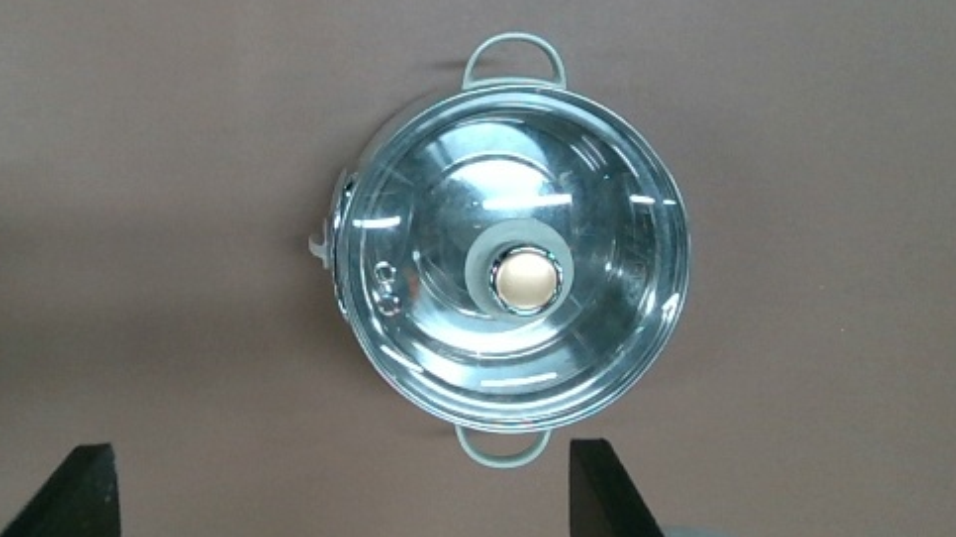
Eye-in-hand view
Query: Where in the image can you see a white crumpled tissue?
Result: Not in the image
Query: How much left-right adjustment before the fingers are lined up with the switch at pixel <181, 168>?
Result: Not in this picture
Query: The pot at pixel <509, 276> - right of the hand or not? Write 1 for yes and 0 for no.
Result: 1
